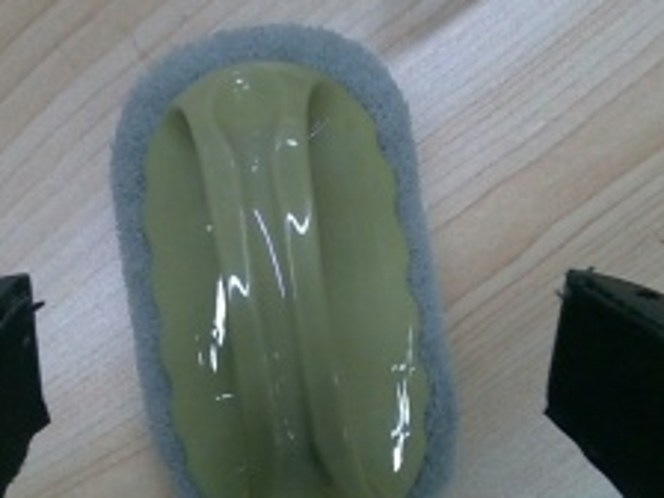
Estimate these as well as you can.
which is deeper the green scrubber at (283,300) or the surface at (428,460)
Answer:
the surface at (428,460)
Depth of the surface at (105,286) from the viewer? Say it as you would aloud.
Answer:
eighteen centimetres
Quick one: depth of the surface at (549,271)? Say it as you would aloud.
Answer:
nineteen centimetres
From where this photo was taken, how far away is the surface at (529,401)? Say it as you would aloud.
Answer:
eighteen centimetres
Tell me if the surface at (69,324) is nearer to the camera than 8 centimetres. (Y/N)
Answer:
N
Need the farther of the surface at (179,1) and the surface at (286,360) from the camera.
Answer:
the surface at (179,1)
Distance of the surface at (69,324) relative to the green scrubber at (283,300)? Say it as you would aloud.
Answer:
eight centimetres
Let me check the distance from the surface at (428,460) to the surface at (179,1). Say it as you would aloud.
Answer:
fourteen centimetres
